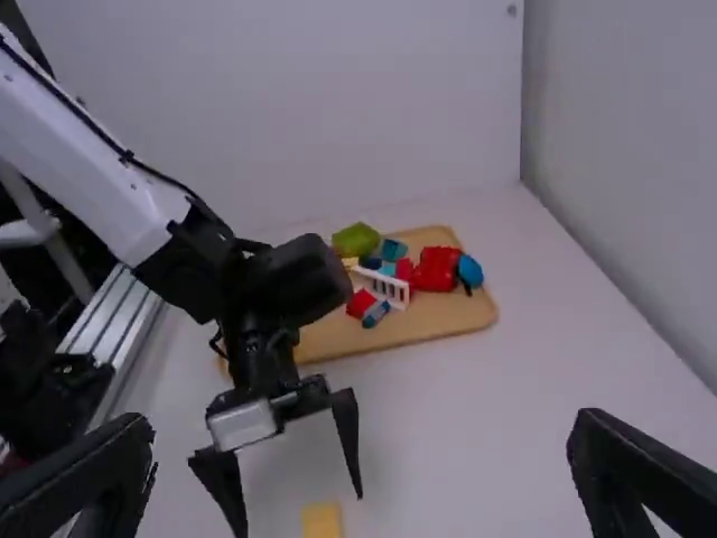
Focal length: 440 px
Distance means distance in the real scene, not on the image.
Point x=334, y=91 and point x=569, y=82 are 15 inches apart.
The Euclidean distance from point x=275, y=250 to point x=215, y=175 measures 21 inches.
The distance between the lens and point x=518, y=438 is 17 inches.
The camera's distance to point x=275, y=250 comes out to 15 inches.
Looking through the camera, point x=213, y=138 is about 31 inches away.
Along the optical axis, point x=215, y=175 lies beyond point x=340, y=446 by 15 inches.
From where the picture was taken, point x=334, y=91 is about 30 inches away.
